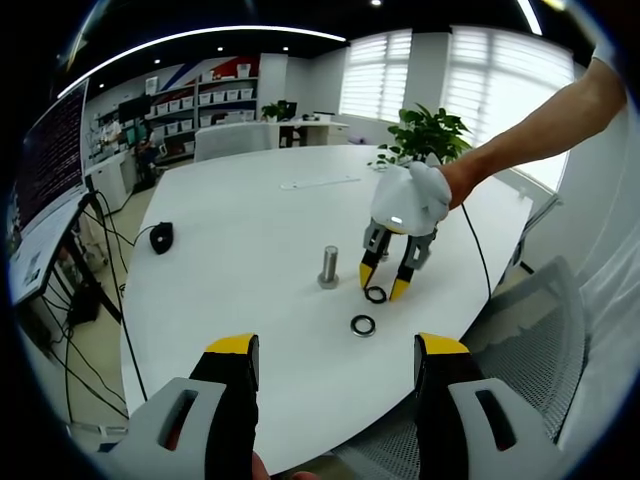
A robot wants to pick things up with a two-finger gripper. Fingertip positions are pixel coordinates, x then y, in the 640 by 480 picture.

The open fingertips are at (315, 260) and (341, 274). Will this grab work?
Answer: Yes

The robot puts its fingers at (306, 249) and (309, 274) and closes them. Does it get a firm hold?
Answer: No

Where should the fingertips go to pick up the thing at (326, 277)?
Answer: [[313, 258], [348, 272]]

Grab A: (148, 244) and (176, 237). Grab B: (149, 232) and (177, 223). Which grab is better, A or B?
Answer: A

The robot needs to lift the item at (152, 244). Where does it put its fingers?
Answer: [[148, 243], [177, 233]]

